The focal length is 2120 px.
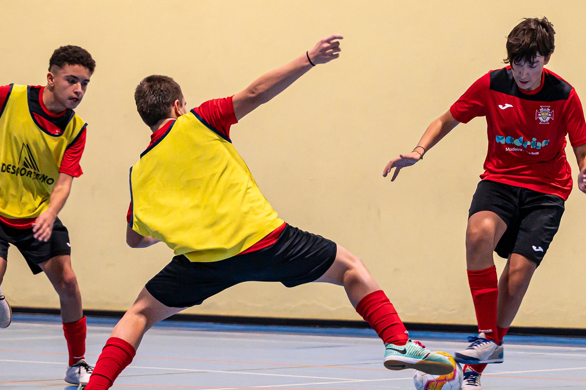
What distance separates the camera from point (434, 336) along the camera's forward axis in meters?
17.9

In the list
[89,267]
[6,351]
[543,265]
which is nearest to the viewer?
[6,351]

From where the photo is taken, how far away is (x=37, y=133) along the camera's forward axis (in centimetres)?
1135

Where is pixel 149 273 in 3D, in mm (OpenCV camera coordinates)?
(-1411, 766, 20733)

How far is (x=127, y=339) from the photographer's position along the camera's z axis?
861 centimetres

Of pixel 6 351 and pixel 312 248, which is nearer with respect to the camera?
pixel 312 248

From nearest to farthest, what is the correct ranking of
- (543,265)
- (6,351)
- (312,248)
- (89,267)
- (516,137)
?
(312,248), (516,137), (6,351), (543,265), (89,267)

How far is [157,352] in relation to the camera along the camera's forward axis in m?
14.9

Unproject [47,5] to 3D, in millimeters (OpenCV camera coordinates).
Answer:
(-2514, -1946, 21720)

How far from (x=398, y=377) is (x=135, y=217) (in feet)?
12.1

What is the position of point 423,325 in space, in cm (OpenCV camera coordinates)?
(114, 114, 1843)

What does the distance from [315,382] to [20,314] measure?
35.7 feet

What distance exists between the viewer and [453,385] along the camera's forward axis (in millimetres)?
9876

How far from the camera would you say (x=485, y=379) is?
11906 millimetres

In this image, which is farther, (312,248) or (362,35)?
(362,35)

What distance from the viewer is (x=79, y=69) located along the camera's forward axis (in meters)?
11.1

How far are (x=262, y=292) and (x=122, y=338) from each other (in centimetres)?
1137

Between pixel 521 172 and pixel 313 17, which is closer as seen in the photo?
pixel 521 172

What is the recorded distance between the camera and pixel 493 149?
34.9 feet

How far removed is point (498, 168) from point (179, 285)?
250 centimetres

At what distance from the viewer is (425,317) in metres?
18.4

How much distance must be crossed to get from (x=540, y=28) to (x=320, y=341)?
753cm

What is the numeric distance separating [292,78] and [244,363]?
215 inches
